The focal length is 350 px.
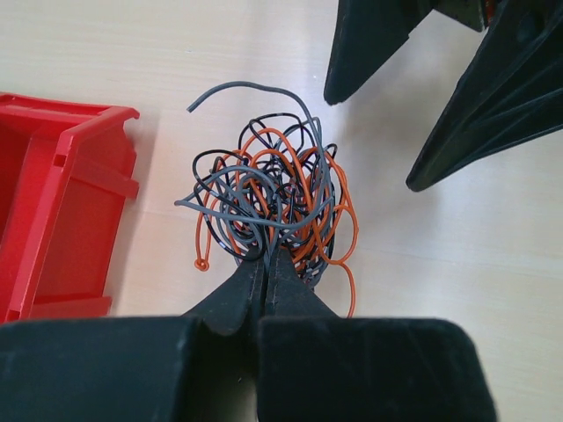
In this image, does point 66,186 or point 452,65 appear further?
point 452,65

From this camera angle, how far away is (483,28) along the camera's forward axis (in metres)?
0.17

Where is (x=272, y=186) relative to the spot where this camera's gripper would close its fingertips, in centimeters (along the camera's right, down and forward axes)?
(0.1, -2.9, -0.1)

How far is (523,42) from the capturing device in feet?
0.36

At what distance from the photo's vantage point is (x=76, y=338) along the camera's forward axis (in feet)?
0.11

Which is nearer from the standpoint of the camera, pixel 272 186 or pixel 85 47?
pixel 272 186

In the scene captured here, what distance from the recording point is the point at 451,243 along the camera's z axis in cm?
23.3

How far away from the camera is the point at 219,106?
0.888 ft

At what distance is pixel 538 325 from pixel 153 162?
11.63 inches

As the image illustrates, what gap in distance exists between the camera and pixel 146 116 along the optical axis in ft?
0.91

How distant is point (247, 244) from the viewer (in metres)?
0.15

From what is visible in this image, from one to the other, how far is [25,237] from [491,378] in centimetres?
35.9

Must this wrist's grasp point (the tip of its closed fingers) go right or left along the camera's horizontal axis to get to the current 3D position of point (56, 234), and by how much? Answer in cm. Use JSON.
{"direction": "left", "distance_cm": 12.8}

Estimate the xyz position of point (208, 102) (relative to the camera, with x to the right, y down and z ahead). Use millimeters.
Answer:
(-60, -90, 272)

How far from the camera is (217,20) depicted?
28.2 centimetres

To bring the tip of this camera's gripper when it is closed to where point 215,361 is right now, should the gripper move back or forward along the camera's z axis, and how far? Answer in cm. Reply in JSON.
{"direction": "back", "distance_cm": 10.3}

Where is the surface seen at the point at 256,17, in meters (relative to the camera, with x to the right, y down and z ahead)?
(-0.022, -0.161, 0.277)

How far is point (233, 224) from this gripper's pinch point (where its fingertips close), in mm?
21

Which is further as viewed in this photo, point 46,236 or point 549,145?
point 549,145

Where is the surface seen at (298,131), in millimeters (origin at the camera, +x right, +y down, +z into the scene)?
(11, -62, 254)

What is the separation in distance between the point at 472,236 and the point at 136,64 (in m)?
0.29

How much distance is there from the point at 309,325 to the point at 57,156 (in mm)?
213

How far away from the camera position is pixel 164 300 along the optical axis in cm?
25.5

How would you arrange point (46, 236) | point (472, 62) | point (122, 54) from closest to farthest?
1. point (472, 62)
2. point (46, 236)
3. point (122, 54)

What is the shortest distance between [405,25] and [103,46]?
0.818 ft

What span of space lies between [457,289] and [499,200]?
6.8 centimetres

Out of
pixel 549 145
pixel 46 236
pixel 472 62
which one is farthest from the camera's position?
pixel 549 145
